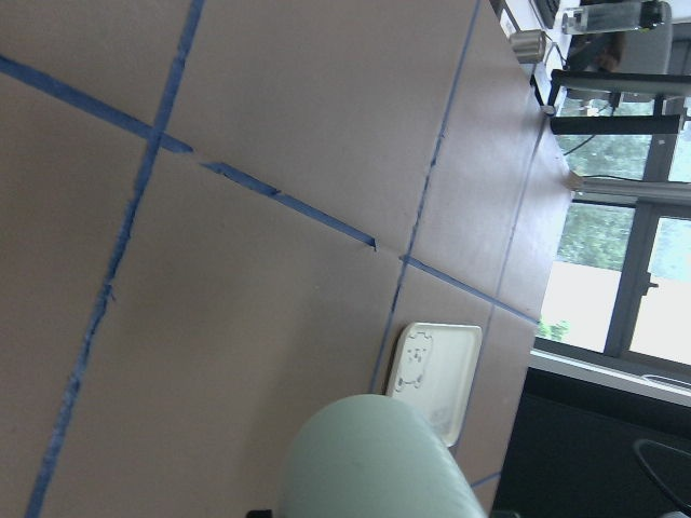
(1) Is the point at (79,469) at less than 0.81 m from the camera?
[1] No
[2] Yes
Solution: 2
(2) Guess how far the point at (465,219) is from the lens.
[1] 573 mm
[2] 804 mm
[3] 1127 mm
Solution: 2
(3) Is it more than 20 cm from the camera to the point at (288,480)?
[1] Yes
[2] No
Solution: 2
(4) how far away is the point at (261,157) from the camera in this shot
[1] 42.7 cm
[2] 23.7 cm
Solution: 1
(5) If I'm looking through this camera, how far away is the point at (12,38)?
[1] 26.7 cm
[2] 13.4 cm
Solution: 1
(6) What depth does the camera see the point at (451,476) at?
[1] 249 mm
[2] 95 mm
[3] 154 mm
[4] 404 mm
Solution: 3
